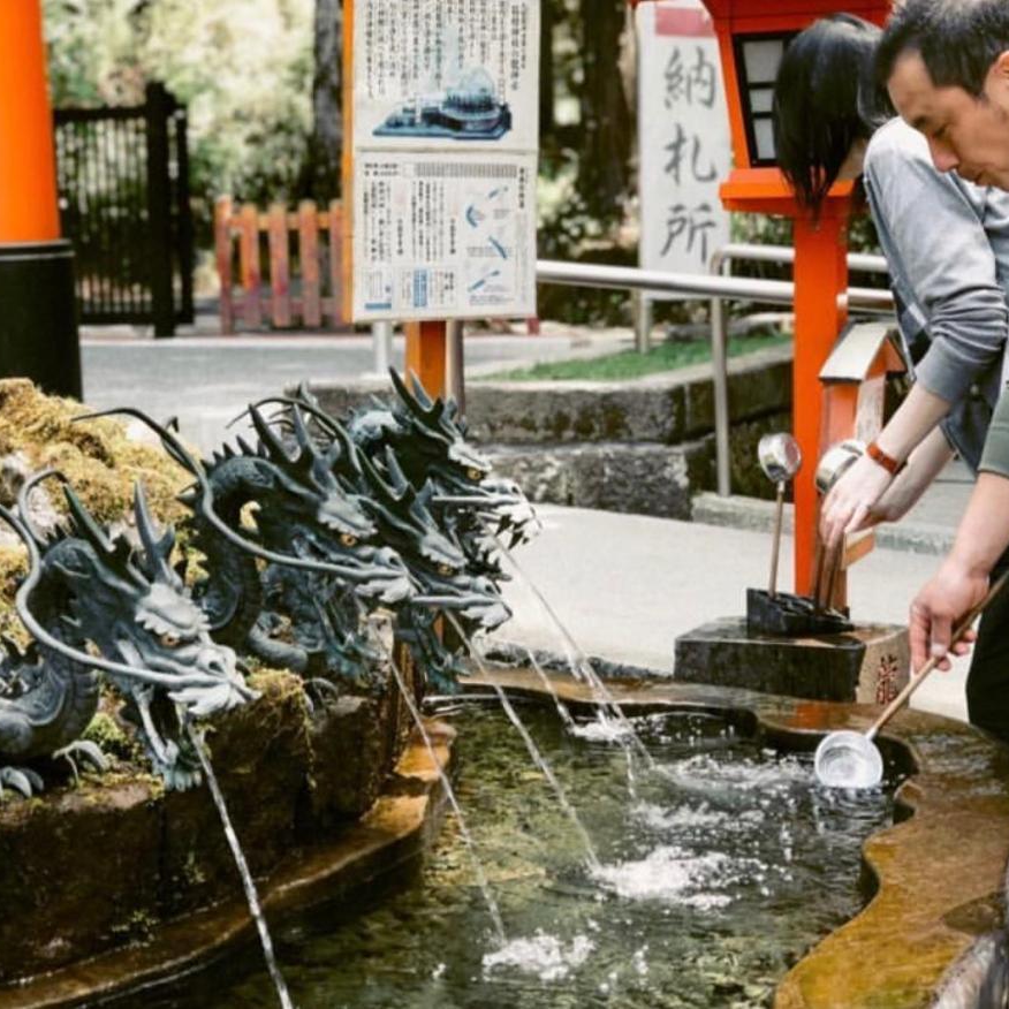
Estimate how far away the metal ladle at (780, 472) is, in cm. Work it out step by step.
Endpoints: (764, 435), (776, 594)
Real size ≈ 37.1 cm
Apparent size = √((776 - 764)² + (594 - 435)²) = 159 px
Focal length ≈ 2000 px
Depth = focal length · real size / apparent size = 2000 · 37.1 / 159 = 466.7 cm
